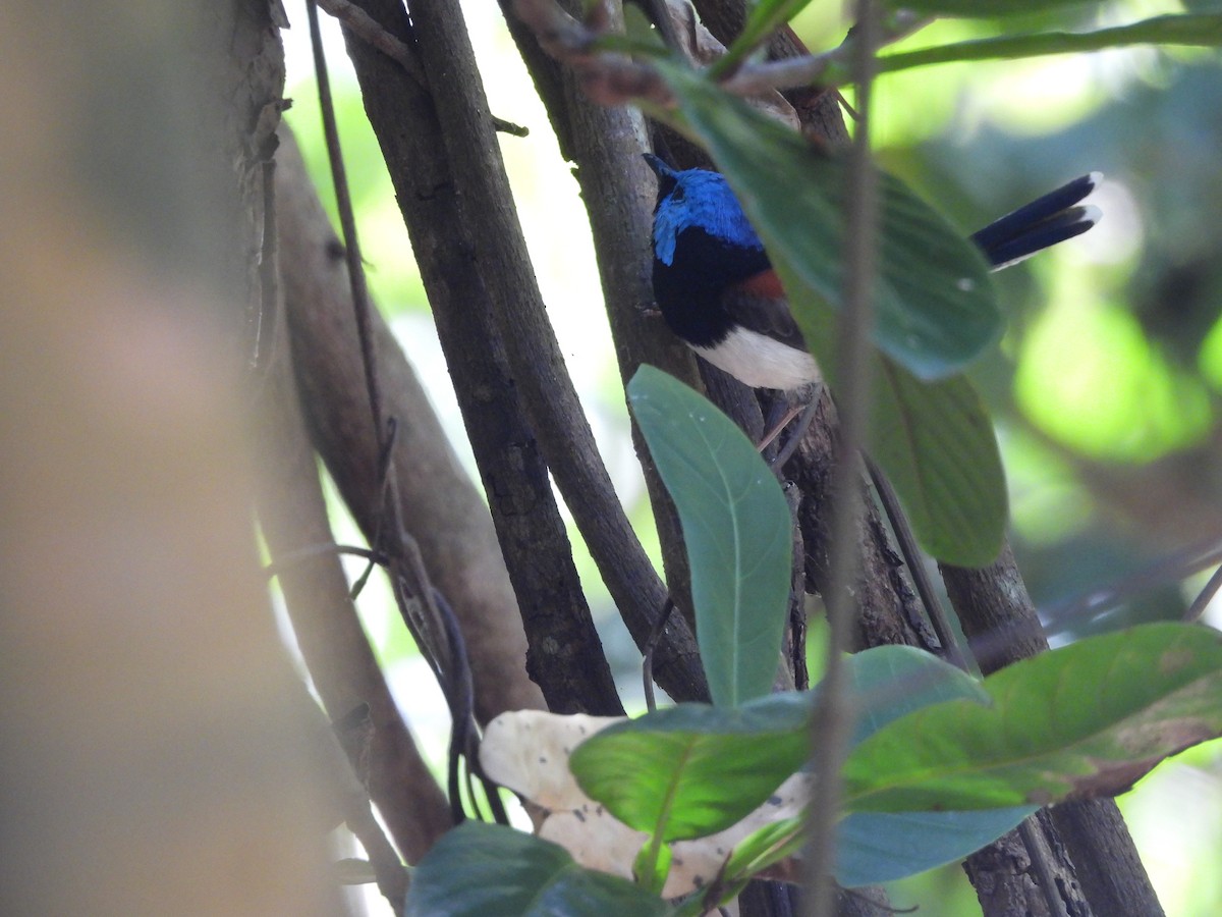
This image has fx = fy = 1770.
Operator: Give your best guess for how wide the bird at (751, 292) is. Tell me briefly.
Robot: Around 59 millimeters, I'd say.
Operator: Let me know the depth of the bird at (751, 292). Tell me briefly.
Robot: Depth: 470 millimeters.
